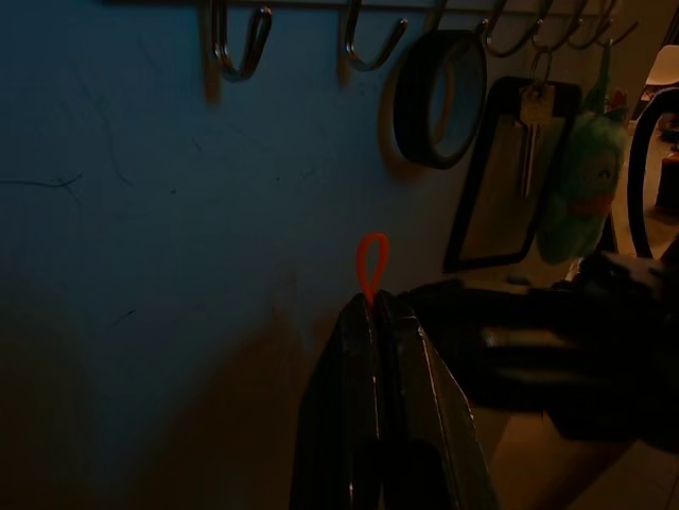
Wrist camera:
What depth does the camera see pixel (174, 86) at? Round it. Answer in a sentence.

Pixel (174, 86) appears at a camera distance of 10cm.

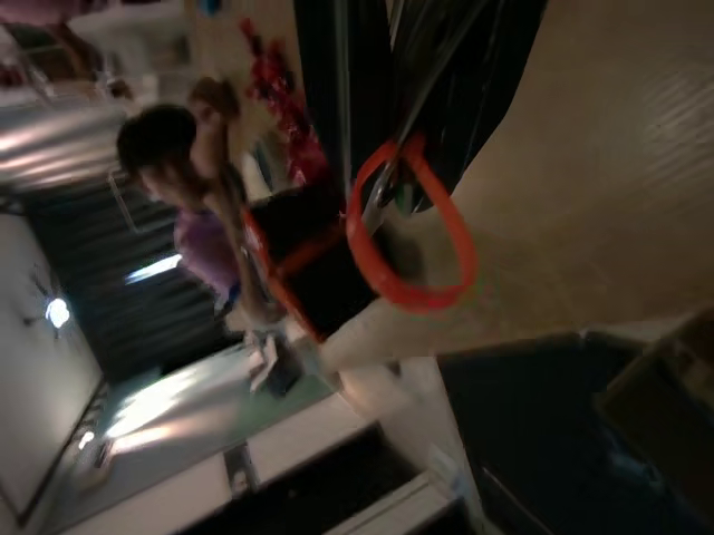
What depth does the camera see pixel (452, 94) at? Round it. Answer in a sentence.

Pixel (452, 94) appears at a camera distance of 7cm.

